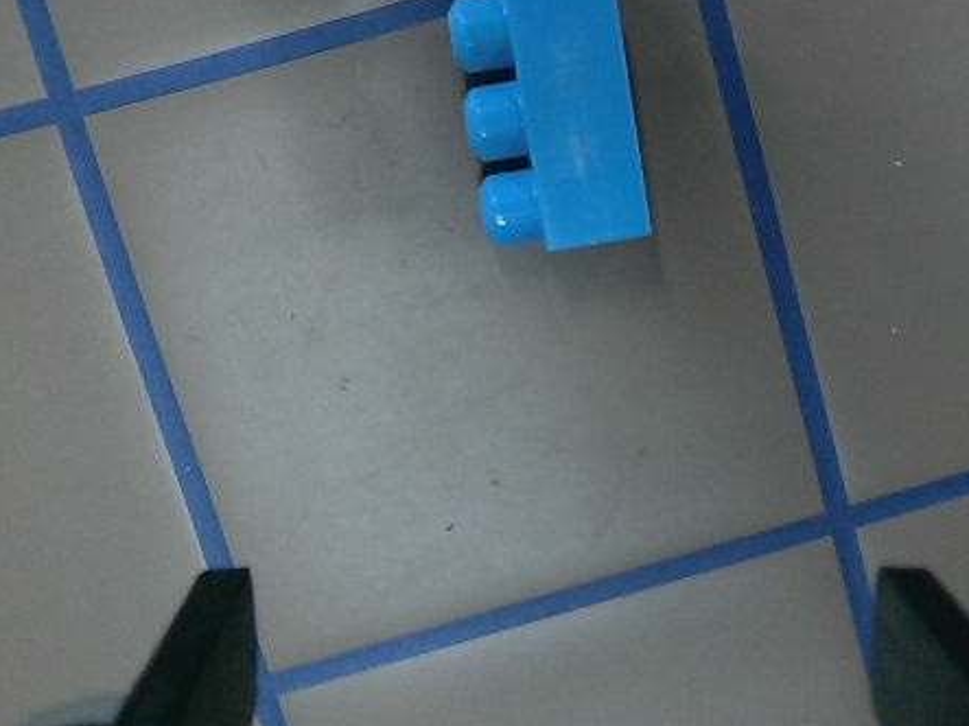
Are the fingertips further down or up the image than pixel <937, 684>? Up.
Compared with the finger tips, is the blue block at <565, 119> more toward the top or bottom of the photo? Top.
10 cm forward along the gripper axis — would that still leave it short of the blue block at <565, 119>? Yes.
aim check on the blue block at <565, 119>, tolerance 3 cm No.
